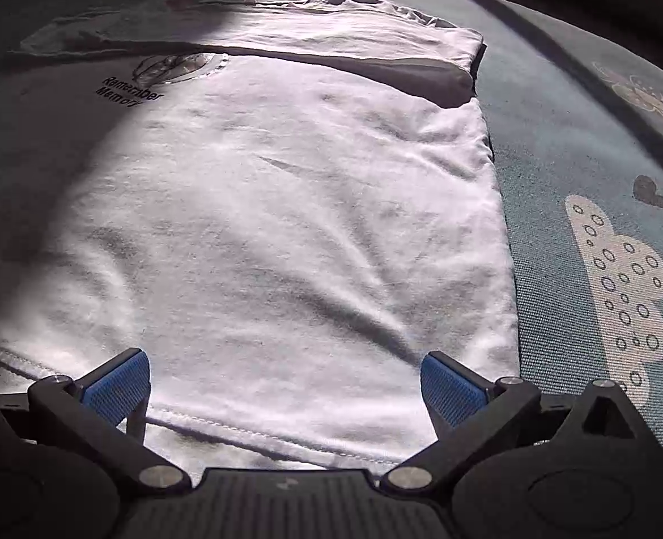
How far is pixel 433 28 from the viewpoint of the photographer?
0.375m

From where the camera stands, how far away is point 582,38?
468 mm

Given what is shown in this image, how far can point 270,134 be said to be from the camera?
0.234 m

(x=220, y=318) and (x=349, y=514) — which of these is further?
(x=220, y=318)

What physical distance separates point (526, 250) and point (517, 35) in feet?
1.192

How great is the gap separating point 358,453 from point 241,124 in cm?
19.4

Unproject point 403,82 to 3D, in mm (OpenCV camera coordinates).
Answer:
(55, -136, 286)

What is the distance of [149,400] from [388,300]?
0.100 meters

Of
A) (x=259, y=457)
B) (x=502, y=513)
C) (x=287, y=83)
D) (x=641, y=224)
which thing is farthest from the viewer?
(x=287, y=83)

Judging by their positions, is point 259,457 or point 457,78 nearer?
point 259,457

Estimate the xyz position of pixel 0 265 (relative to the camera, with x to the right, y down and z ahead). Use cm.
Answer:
(-16.5, -0.1, 16.5)

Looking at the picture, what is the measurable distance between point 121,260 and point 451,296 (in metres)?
0.146

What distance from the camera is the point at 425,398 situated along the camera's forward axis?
0.128m

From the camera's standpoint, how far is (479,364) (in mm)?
153

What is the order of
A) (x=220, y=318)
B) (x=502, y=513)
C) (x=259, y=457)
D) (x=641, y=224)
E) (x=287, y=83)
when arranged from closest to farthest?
(x=502, y=513) → (x=259, y=457) → (x=220, y=318) → (x=641, y=224) → (x=287, y=83)

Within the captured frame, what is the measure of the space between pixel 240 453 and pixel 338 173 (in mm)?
144

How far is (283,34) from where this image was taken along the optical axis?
1.088 feet

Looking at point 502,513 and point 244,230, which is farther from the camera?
point 244,230

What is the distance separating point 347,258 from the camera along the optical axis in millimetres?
182

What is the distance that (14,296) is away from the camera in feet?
0.510

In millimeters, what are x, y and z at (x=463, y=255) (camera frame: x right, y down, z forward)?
(60, -6, 186)

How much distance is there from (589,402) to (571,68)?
432 millimetres

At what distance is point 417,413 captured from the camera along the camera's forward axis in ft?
0.466
